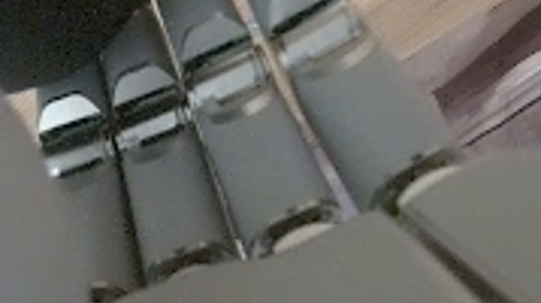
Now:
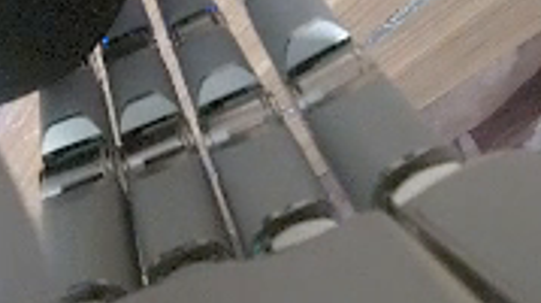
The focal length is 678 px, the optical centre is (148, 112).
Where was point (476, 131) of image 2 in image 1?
[440, 91]
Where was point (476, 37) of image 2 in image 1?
out of view
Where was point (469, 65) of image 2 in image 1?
[439, 19]
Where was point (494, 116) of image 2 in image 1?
[459, 76]
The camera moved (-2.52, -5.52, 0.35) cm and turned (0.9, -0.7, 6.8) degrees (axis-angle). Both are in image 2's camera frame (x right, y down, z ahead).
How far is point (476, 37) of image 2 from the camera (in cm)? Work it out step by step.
Same point in image 1: out of view, so can't triangulate
Depth by eye: about 49.3 cm
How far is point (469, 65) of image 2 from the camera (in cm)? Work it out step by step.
Same point in image 1: (439, 19)
Lens distortion: small, but non-square pixels can throw off triangulation
Depth by eye: about 55.9 cm
